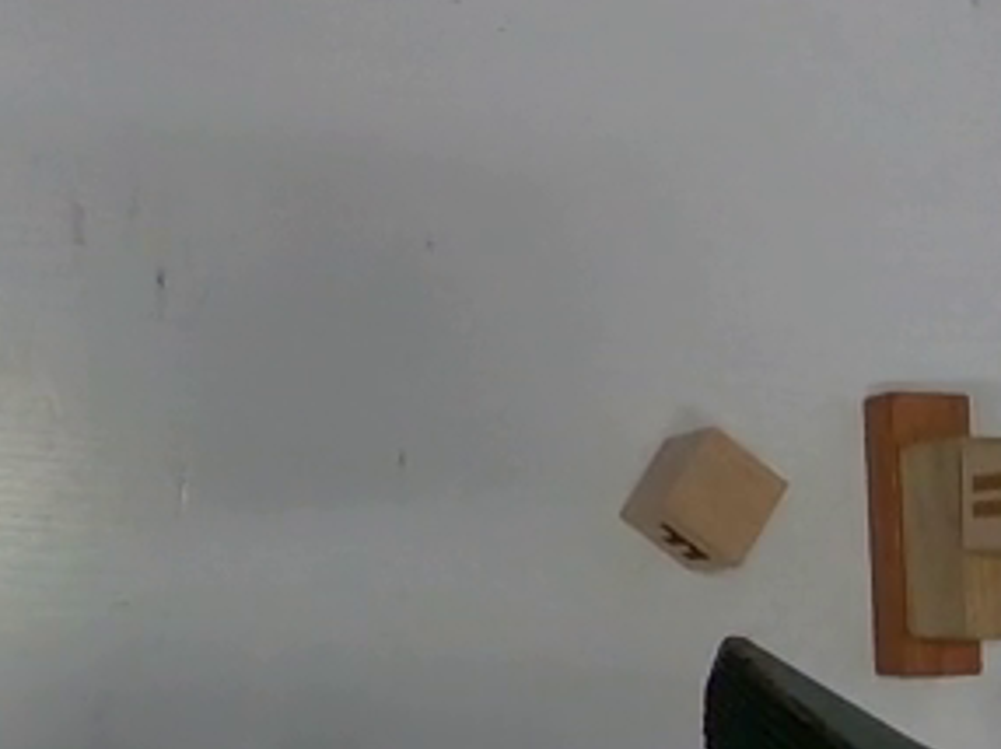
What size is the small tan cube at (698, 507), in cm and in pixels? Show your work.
Actual span: about 3.7 cm
Opposite edges: (670, 551), (740, 446)
Span in pixels = sqrt((740 - 670)^2 + (551 - 446)^2) = 126 px
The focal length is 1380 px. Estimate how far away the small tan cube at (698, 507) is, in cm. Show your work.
Distance from the camera = focal length * actual span / span in pixels = 1380 * 3.7 / 126 = 40.5 cm
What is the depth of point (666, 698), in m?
0.417
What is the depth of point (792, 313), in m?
0.438
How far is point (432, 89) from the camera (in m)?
0.413
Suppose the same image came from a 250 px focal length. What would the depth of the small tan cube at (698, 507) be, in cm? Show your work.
Distance from the camera = focal length * actual span / span in pixels = 250 * 3.7 / 126 = 7.3 cm
